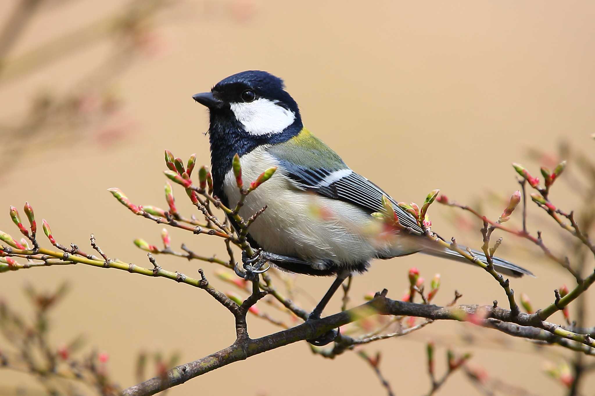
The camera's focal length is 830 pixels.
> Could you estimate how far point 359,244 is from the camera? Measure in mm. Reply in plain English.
It's about 299 millimetres away.
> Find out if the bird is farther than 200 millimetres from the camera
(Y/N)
Y
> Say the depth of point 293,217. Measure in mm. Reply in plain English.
That's 287 millimetres.
